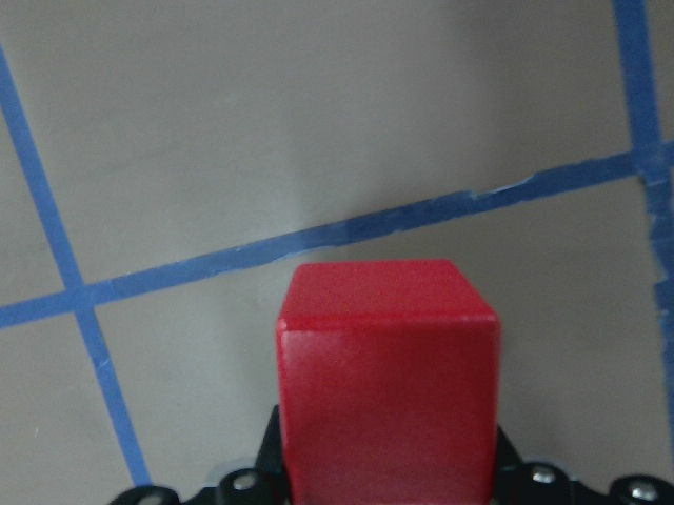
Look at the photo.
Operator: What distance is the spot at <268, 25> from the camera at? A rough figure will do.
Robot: 184mm
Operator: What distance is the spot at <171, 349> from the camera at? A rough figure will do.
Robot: 220mm
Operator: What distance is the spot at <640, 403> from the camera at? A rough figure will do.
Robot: 195mm
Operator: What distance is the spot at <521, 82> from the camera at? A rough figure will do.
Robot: 176mm
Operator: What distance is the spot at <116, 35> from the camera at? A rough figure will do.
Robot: 192mm
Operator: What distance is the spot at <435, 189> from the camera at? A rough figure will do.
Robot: 188mm
